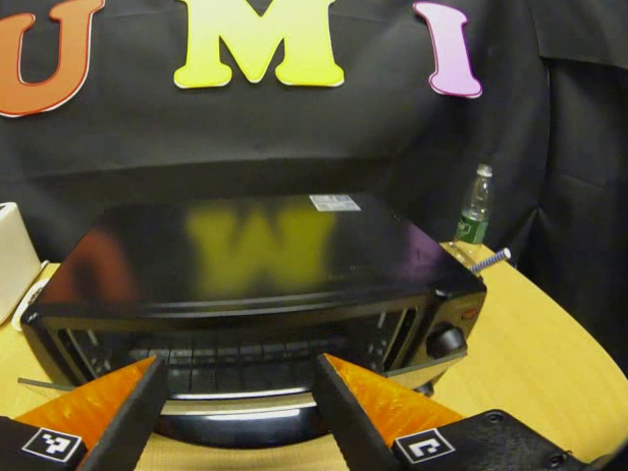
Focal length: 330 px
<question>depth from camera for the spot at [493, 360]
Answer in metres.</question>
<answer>0.338 m</answer>
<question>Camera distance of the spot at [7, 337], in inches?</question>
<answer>10.5 in</answer>
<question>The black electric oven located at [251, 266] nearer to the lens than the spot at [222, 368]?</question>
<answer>yes</answer>
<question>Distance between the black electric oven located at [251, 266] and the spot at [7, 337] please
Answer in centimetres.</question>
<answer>38.7 cm</answer>
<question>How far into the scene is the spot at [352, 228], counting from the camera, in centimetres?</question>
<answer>26.7 cm</answer>
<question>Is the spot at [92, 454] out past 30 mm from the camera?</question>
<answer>yes</answer>
